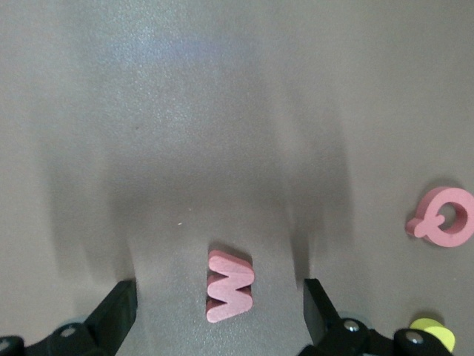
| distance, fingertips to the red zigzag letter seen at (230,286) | 2.1 cm |
